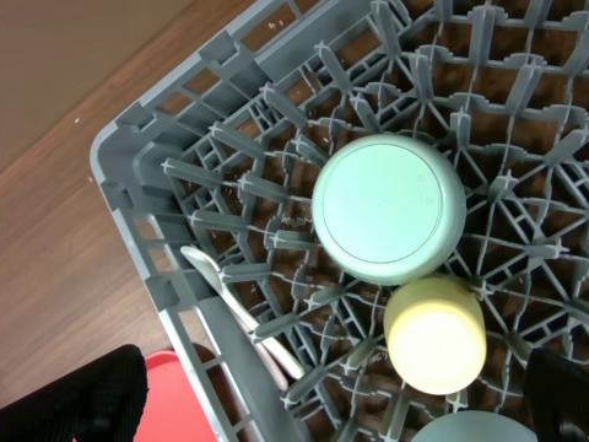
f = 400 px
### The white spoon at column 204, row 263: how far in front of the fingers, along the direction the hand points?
23.4 centimetres

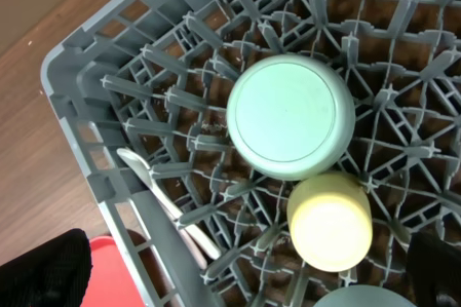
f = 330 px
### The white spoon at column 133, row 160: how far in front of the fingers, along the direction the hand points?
23.4 centimetres

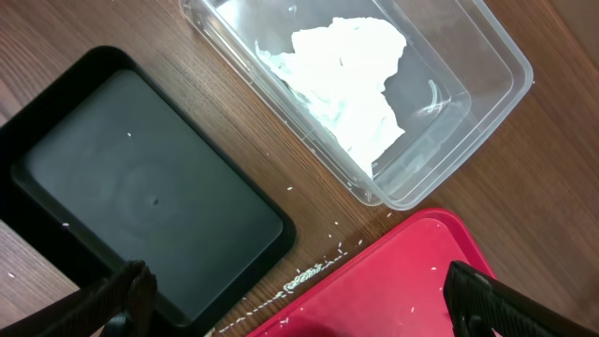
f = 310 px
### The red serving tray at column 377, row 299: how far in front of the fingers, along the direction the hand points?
18.7 centimetres

